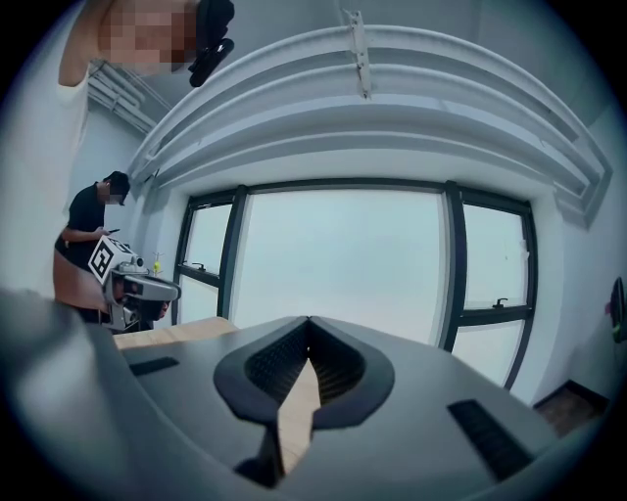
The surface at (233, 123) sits 74 cm from the camera.
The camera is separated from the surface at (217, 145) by 99 cm.
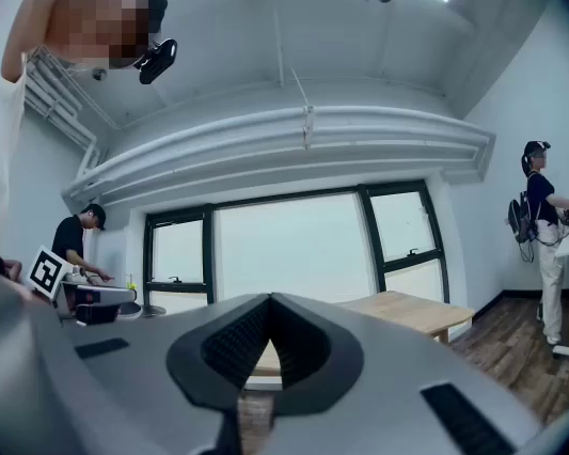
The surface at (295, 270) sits 160 cm from the camera.
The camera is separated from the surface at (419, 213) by 164 cm.
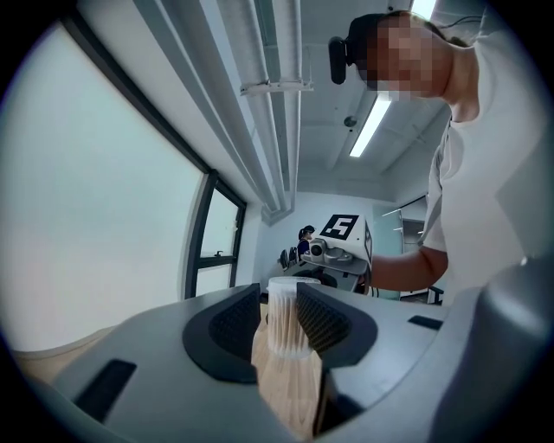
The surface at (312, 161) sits 314 cm from the camera.
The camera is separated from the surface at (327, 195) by 307 cm.
